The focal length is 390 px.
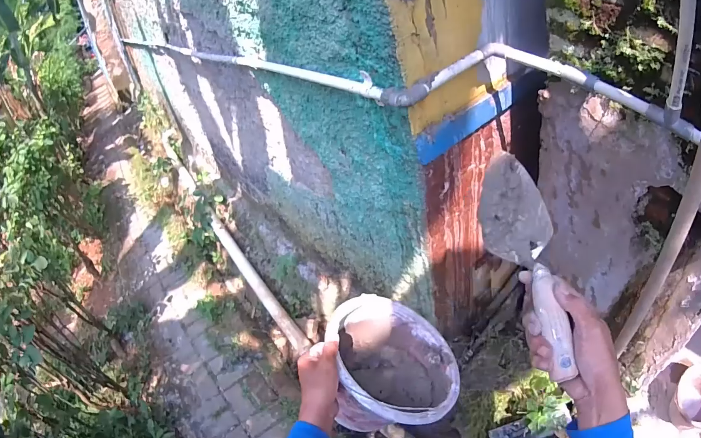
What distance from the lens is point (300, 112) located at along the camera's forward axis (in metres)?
1.012

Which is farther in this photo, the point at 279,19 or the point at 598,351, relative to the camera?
the point at 279,19

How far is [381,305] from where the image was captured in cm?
71.2

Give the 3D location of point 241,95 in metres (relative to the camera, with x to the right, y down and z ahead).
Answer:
(-0.419, -0.468, 1.385)

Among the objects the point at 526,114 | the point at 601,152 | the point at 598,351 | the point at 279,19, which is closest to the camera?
the point at 598,351

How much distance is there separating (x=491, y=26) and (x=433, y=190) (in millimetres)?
380

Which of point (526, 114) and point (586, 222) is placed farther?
point (526, 114)

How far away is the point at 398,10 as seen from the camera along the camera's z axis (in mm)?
538

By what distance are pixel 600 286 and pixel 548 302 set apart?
0.688m

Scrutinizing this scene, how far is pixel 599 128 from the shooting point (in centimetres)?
61.8

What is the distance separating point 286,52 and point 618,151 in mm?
774

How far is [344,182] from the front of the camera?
105.7cm

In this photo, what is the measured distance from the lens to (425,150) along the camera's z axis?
713 mm

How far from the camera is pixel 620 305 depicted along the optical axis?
2.714 ft

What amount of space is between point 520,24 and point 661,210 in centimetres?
52.8

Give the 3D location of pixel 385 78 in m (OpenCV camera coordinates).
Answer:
(0.059, -0.246, 0.642)

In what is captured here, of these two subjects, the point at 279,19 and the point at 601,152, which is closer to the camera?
the point at 601,152

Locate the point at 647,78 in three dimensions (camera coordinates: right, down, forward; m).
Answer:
(0.508, -0.238, 0.484)

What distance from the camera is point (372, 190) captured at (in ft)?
3.129

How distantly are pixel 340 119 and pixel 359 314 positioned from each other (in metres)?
0.442

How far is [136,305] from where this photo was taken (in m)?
2.093

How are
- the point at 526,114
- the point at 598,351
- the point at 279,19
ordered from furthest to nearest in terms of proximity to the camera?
the point at 526,114
the point at 279,19
the point at 598,351

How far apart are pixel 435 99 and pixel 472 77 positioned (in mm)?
127
